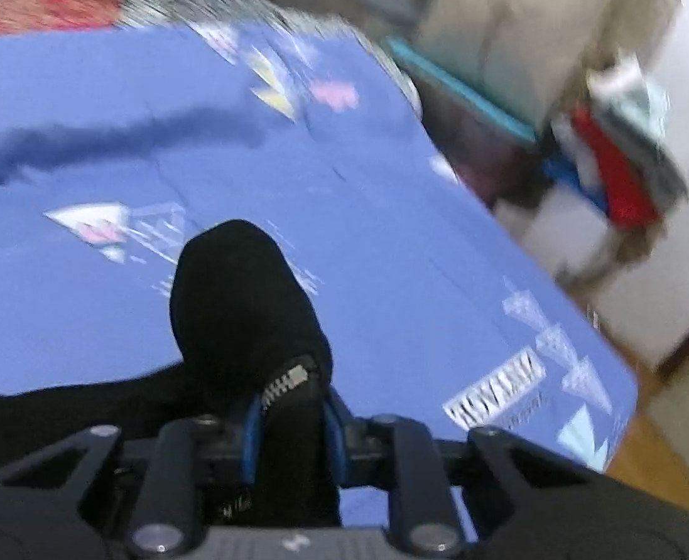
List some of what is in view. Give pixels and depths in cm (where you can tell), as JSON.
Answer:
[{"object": "metal zipper", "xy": [287, 381], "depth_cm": 14.0}, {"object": "wooden floor", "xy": [662, 459], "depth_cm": 123.9}, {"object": "blue printed bed sheet", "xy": [32, 247], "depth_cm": 36.7}, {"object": "black pants", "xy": [240, 296]}]

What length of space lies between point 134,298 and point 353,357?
19.7 cm

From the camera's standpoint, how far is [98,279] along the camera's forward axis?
369 mm

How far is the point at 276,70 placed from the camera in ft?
2.198

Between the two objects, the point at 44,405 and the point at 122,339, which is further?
the point at 122,339

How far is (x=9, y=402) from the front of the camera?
0.788 ft

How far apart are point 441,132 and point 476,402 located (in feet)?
1.849

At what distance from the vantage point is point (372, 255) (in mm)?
530

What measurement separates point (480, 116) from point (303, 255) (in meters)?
0.462

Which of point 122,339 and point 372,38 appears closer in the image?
point 122,339

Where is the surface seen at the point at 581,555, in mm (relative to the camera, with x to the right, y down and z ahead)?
(35, 38, 52)

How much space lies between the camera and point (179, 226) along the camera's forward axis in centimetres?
45.9

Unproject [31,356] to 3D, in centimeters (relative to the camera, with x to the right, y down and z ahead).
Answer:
(-23.4, 5.8, 29.2)

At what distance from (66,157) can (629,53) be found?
0.832 meters

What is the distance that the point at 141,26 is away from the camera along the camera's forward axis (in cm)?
62.4

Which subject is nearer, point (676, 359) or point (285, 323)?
point (285, 323)

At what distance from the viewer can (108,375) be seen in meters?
0.306

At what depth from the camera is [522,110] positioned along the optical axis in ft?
2.356
